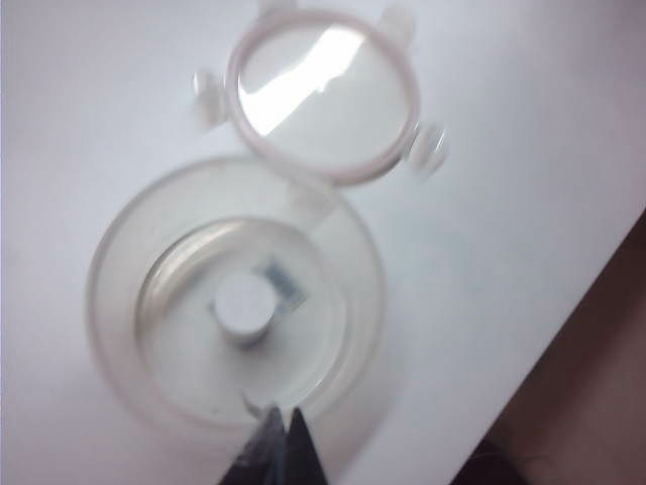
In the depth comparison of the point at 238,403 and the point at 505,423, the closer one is the point at 238,403.
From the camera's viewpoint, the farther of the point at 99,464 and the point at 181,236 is the point at 181,236.
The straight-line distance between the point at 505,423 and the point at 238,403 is 98 centimeters.
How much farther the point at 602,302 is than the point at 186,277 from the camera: 93 centimeters.
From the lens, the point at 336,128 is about 36 centimeters away.
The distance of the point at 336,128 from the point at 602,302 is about 116 centimeters.
